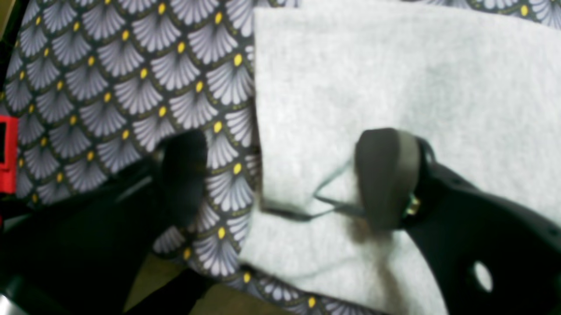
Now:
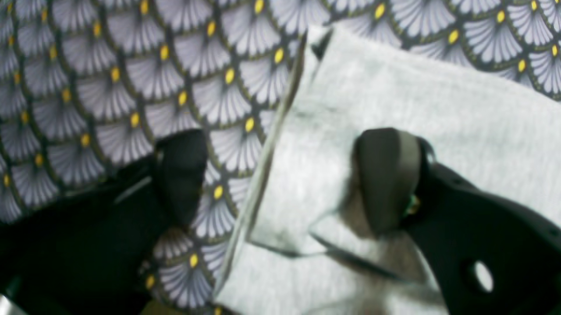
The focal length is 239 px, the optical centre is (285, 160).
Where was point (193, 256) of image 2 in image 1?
[221, 229]
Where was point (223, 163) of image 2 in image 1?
[239, 141]
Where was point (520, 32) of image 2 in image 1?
out of view
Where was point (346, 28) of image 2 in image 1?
out of view
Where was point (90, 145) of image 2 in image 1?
[127, 137]
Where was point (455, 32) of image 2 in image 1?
out of view
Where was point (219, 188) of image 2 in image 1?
[238, 164]
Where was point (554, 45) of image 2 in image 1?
out of view
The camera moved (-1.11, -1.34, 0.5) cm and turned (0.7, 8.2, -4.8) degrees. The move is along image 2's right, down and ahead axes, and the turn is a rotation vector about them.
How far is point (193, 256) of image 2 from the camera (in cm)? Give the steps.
In image 1: (221, 229)
Lens distortion: small
Corrected for the turn = (221, 229) rotated by (-0.7, -8.2, 4.8) degrees = (176, 229)
Parallax in y = 229 - 256 = -27 px
Pixels from centre = 229 - 160 = 69 px
Depth = (focal length * move down - pixels from centre * move ahead) / parallax = (239 * (-1.34) - 69 * 0.5) / (-27) = (-320.26 - 34.5) / (-27) = -354.76 / (-27) = 13.1 cm
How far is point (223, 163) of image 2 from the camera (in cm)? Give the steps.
In image 1: (239, 141)
Lens distortion: small
Corrected for the turn = (239, 141) rotated by (-0.7, -8.2, 4.8) degrees = (204, 138)
Parallax in y = 138 - 163 = -25 px
Pixels from centre = 138 - 160 = -22 px
Depth = (focal length * move down - pixels from centre * move ahead) / parallax = (239 * (-1.34) - (-22) * 0.5) / (-25) = (-320.26 - (-11)) / (-25) = -309.26 / (-25) = 12.4 cm
